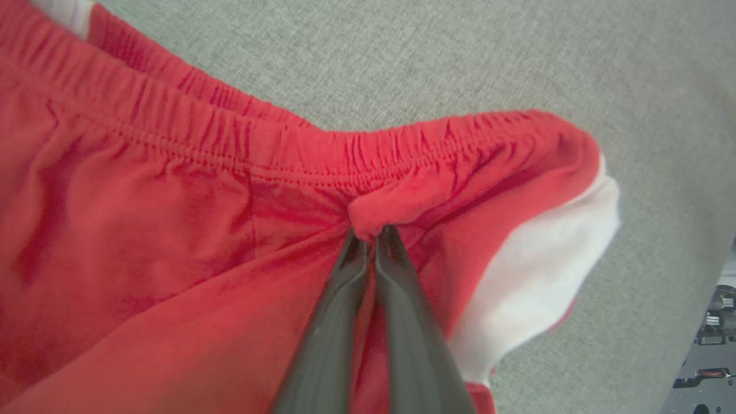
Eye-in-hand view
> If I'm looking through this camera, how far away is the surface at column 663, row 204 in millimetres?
116 mm.
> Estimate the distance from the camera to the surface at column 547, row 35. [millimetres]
109 mm.
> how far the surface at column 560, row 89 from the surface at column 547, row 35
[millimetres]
23 mm.
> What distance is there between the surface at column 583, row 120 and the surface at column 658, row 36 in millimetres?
65 mm.
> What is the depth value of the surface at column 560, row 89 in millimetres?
110 mm.
